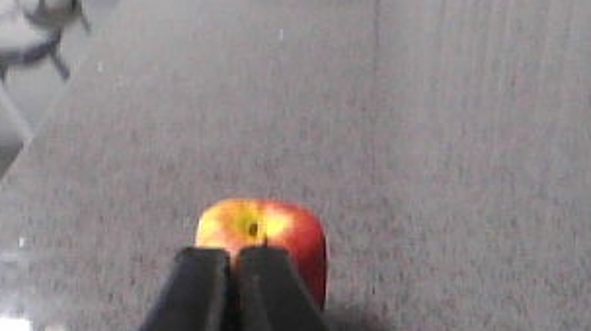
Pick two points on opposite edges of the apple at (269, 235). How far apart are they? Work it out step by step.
Real size ≈ 6.1 cm
Edges: (210, 206), (327, 265)
Size in the image = √((327 − 210)² + (265 − 206)²) = 131 px
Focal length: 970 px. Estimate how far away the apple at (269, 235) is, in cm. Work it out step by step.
Distance = focal length × real size ÷ size in the image = 970 × 6.1 ÷ 131 = 45.2 cm
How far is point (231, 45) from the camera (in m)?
0.912
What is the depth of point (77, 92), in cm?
80.4
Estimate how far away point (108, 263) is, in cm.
53.7
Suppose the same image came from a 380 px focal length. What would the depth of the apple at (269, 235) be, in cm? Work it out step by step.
Distance = focal length × real size ÷ size in the image = 380 × 6.1 ÷ 131 = 17.7 cm
